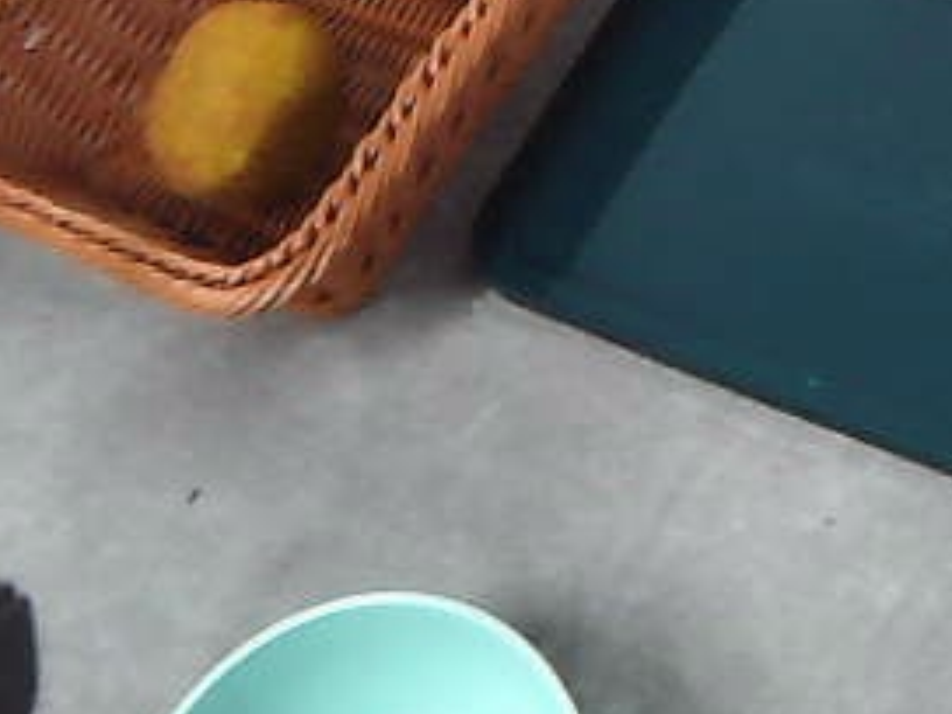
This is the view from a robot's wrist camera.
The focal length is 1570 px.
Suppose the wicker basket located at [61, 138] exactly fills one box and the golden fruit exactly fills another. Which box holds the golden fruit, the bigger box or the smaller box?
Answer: The smaller box.
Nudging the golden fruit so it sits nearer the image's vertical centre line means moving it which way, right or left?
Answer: Right.
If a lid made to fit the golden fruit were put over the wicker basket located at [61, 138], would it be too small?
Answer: Yes.
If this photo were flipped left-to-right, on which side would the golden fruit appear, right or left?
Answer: Right.
